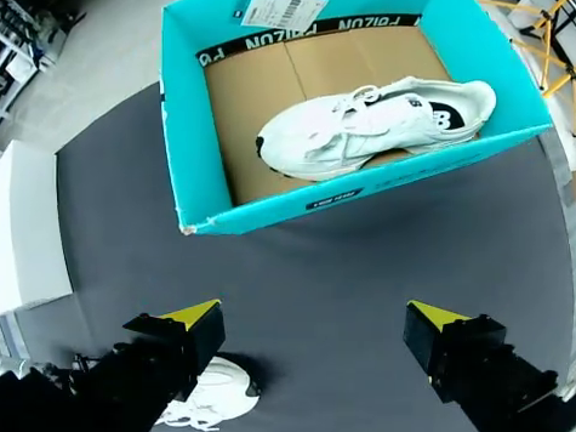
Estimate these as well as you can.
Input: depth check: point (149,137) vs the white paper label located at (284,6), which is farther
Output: Point (149,137)
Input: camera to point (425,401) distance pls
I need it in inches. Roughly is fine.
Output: 11 inches
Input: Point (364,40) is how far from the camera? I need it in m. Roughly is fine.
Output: 0.34 meters
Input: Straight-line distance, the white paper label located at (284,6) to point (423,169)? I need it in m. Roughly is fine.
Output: 0.29 meters
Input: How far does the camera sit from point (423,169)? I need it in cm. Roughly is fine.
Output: 23 centimeters
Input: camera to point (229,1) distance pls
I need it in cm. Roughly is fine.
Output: 24 centimeters
